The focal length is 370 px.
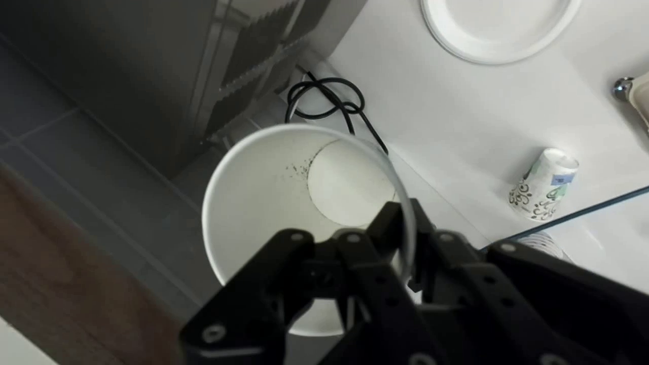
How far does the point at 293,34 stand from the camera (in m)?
0.490

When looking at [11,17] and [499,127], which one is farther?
[499,127]

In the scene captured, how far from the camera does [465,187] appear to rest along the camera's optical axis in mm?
807

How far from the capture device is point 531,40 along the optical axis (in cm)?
56.7

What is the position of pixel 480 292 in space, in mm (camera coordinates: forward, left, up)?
(92, -38, -27)

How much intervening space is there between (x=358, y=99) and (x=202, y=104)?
449 mm

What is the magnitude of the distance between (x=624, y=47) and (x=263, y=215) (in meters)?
0.591

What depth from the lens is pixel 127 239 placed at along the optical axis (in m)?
0.505

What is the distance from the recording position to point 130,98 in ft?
1.412

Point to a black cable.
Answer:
(350, 109)

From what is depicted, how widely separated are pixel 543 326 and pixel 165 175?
55.0cm

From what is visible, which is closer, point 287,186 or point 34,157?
point 287,186

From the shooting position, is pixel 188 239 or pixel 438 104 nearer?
pixel 188 239

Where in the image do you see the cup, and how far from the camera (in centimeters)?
[264,203], 20.2 centimeters

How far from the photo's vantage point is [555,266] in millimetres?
110

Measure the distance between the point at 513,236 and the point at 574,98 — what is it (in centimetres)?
33.4

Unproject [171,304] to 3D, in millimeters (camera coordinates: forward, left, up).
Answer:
(512, 214, -166)

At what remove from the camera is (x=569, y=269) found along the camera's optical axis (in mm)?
109

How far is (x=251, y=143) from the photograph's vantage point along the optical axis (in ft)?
0.544
